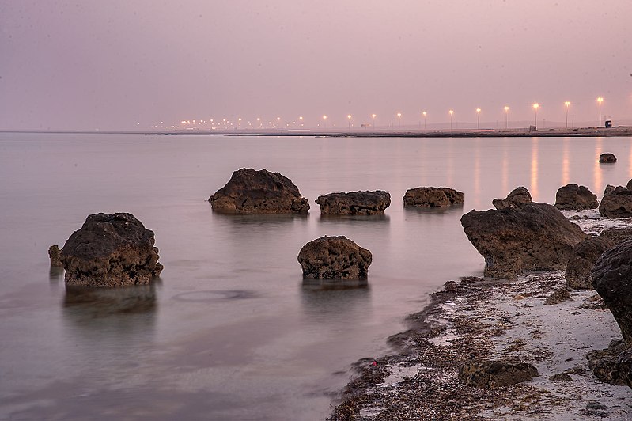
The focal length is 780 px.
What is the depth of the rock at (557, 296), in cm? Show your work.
Opposite edges: (544, 302), (570, 293)
True size ≈ 36.9 cm
Size in pixels = √((570 - 544)² + (302 - 293)²) = 28 px
Depth = focal length · true size / size in pixels = 780 · 36.9 / 28 = 1027.9 cm
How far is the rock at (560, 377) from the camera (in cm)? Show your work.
Opposite edges: (548, 378), (572, 378)
True size ≈ 21.1 cm
Size in pixels = 572 - 548 = 24 px
Depth = focal length · true size / size in pixels = 780 · 21.1 / 24 = 685.8 cm
